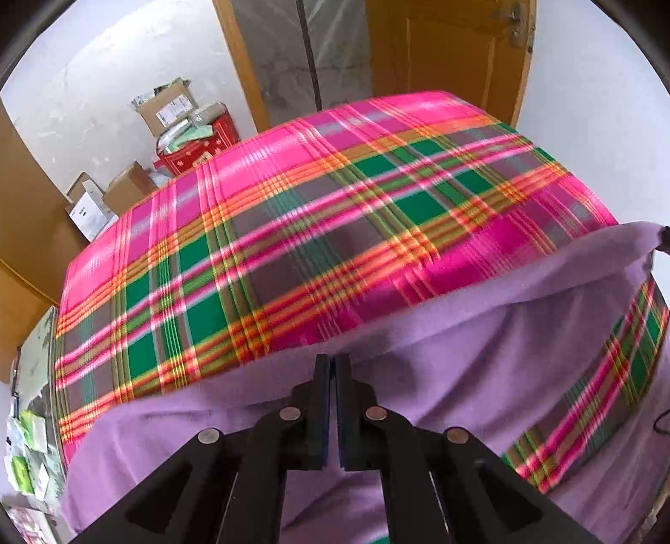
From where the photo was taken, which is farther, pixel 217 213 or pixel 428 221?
pixel 217 213

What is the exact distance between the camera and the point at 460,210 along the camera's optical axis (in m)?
0.215

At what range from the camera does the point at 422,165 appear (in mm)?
254

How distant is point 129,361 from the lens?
174 mm

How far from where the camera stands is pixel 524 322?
0.147 m

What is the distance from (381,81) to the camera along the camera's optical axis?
1.303m

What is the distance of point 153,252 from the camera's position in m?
0.239

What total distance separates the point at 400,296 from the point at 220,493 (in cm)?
15.9

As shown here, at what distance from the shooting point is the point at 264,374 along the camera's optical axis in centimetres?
13.9

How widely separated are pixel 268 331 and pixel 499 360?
15.9 cm

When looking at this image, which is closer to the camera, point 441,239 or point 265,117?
point 441,239

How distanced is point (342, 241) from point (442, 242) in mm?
82

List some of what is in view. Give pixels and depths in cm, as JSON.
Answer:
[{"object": "red bag", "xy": [199, 143], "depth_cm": 73.0}, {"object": "purple garment", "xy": [484, 351], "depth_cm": 14.3}, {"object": "plaid-covered bed", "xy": [292, 216], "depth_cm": 23.2}]

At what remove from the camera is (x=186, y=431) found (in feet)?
0.431

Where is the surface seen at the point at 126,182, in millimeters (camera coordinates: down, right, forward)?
(-337, -733, 668)

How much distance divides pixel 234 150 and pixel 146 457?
0.365 m

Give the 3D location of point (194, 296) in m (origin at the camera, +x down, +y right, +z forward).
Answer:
(0.019, -0.120, 0.200)

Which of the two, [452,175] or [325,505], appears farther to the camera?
[452,175]
